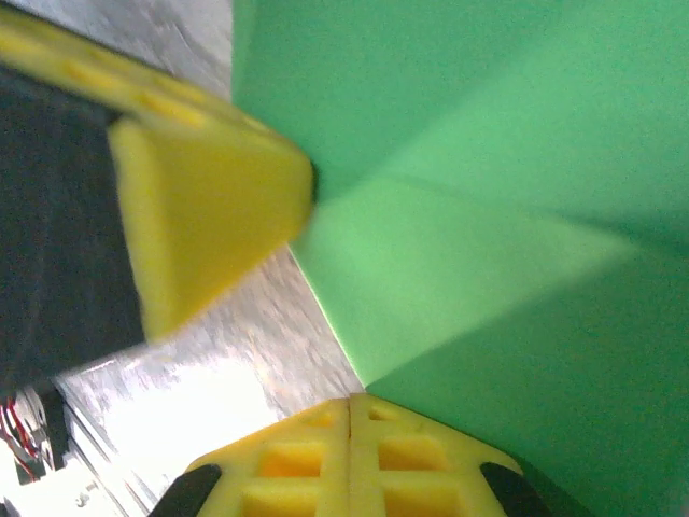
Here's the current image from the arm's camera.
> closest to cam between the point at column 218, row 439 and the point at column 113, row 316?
The point at column 113, row 316, by the look of it.
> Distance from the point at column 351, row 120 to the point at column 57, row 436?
Straight line: 0.311 m.
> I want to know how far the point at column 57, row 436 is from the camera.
0.276 m.
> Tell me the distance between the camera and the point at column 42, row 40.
0.069 m.
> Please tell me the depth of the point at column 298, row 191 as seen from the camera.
About 0.081 m from the camera.
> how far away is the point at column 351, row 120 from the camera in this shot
About 0.077 m.
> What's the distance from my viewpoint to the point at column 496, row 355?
0.070 m or so.
